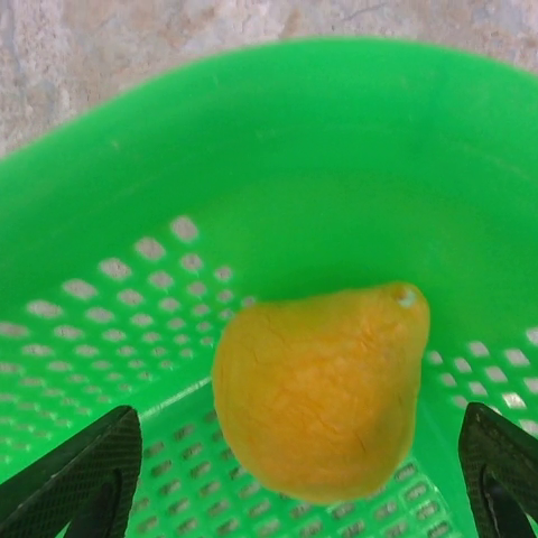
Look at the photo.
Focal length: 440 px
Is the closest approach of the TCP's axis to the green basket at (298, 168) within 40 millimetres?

no

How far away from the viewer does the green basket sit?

approximately 73 millimetres

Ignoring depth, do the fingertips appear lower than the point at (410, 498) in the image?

no

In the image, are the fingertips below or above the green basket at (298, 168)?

below

